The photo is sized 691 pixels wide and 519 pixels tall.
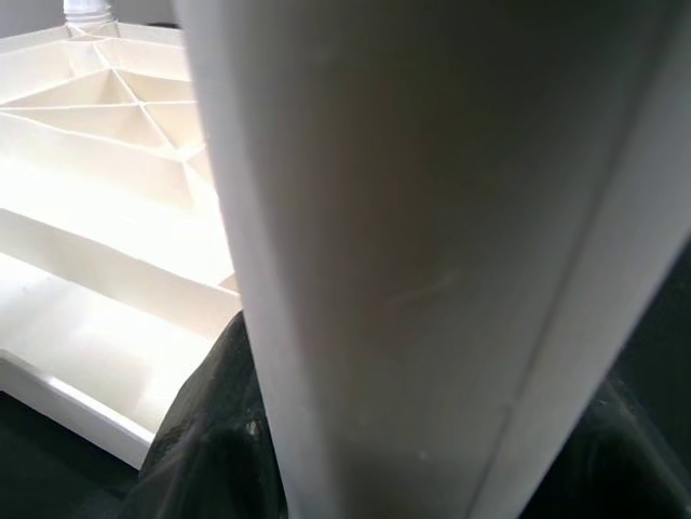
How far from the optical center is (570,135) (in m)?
0.040

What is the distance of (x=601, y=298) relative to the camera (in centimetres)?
5.3

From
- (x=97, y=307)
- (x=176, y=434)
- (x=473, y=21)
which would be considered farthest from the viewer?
(x=97, y=307)

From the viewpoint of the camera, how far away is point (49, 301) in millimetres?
180

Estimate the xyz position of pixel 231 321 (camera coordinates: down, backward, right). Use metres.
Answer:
(0.011, -0.074, -0.019)

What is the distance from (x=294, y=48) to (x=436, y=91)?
0.014 m

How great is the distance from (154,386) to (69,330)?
1.90 inches

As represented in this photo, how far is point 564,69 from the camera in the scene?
0.037 metres

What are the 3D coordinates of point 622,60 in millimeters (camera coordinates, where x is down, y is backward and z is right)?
(-17, -37, 24)

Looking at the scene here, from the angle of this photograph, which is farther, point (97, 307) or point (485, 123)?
point (97, 307)

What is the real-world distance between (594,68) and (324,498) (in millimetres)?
62

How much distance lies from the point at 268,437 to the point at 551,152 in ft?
0.166

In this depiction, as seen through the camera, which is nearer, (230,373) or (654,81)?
(654,81)

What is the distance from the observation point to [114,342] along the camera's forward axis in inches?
6.57

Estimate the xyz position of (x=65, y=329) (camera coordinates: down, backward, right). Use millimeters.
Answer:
(29, -171, -110)

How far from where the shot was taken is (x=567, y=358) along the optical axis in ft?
0.184

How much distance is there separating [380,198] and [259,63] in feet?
0.061

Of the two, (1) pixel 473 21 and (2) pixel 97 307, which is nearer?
(1) pixel 473 21

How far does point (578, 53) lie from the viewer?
3.7 cm

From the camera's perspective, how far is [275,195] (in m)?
0.051

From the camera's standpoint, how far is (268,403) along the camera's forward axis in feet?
0.204

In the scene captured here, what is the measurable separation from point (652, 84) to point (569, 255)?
0.018 metres

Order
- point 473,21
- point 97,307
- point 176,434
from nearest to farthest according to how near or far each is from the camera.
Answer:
point 473,21 → point 176,434 → point 97,307
